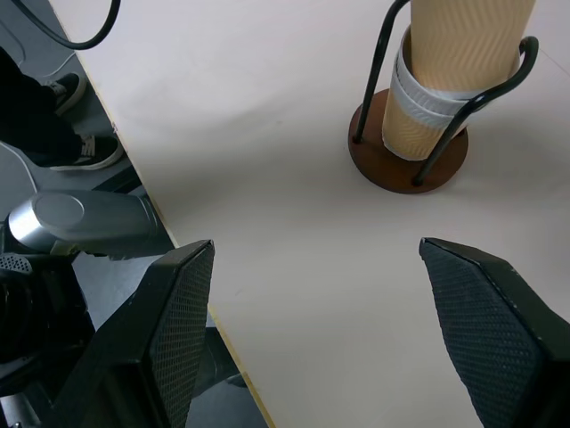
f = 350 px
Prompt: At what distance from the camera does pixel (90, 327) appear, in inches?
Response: 15.7 in

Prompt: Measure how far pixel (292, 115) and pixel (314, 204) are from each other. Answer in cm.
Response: 9.4 cm

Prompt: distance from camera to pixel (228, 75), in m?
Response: 0.365 m

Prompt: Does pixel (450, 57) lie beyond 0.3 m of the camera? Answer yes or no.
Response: No

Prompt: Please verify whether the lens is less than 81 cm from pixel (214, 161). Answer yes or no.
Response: Yes

